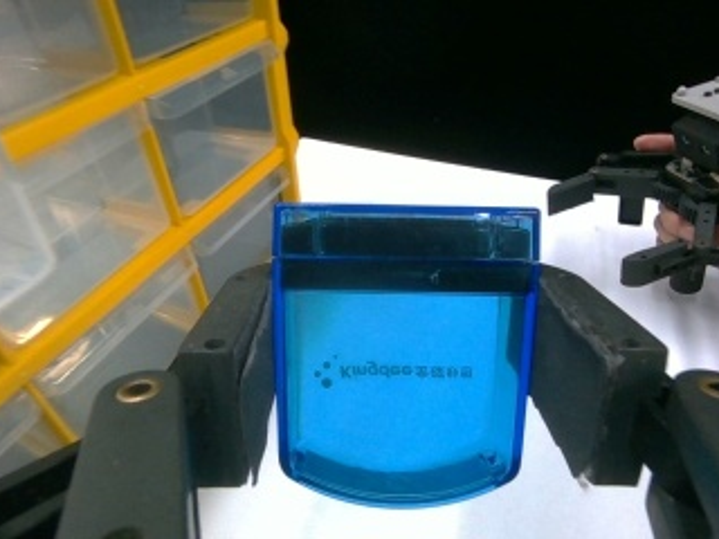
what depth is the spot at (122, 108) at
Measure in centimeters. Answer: Approximately 24.1 cm.
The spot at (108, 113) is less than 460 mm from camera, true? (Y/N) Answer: Y.
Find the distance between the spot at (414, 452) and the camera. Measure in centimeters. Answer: Approximately 9.0 cm.
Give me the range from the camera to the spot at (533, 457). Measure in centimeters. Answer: Approximately 31.5 cm.
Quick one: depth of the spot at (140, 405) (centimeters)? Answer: Approximately 6.0 cm.
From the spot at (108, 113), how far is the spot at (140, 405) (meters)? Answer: Approximately 0.219 m.
